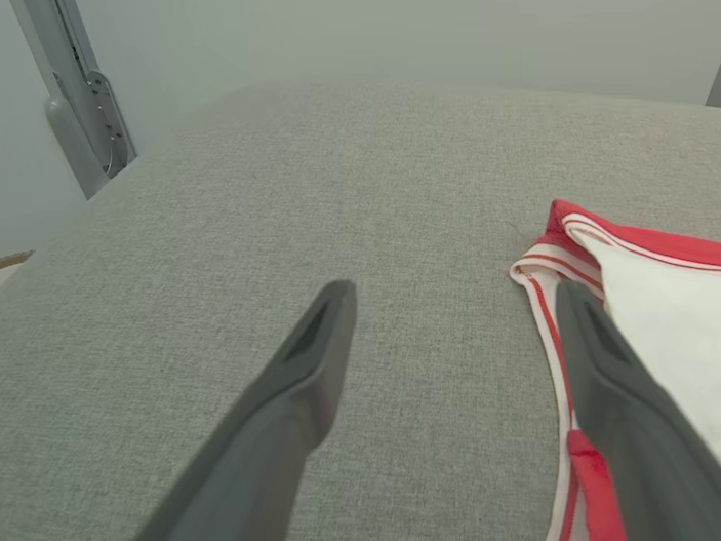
[request] Depth-wise, which is further back, the surface at (x=351, y=529) or the surface at (x=372, y=108)? Tell me briefly.
[reply] The surface at (x=372, y=108), I'd say.
[request] How far back is the surface at (x=494, y=104) relative to the surface at (x=475, y=532), as seen by the camera? Tell me briefly.
[reply] About 24 cm further away.
[request] Which is the far one, the surface at (x=417, y=319) or the surface at (x=631, y=66)? Tell me briefly.
[reply] The surface at (x=631, y=66), I'd say.
[request] the depth at the surface at (x=457, y=28)? Tell me briefly.
[reply] Around 70 cm.
[request] Find the distance between the surface at (x=351, y=529) and the surface at (x=475, y=532). Tell me briefly.
[reply] Straight line: 4 cm.
[request] Between the surface at (x=631, y=66) and the surface at (x=457, y=28), how far is it? Answer in a sentence.
[reply] The distance is about 26 cm.
